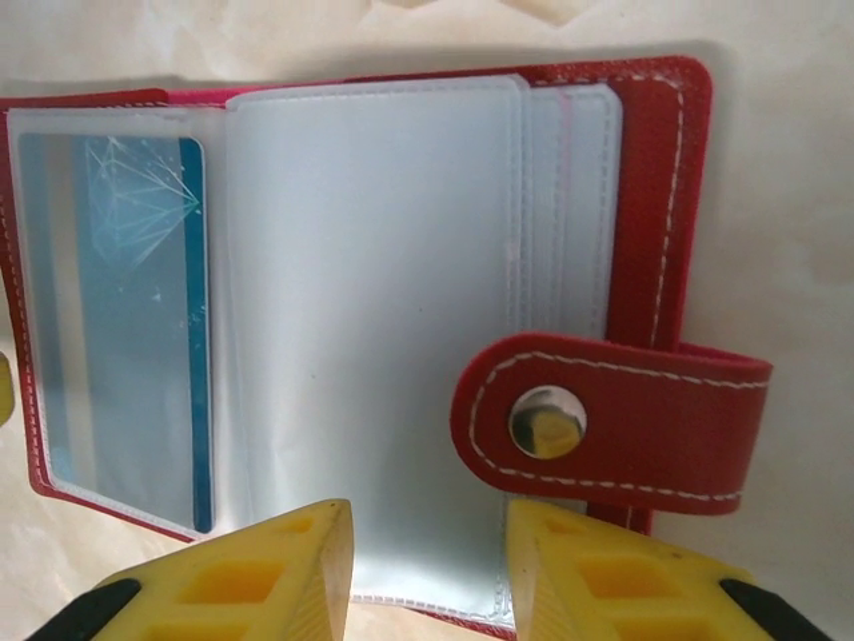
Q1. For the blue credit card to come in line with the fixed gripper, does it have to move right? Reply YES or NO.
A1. YES

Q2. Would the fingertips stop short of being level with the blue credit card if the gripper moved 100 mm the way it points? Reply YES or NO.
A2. NO

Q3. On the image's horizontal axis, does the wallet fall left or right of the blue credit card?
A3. right

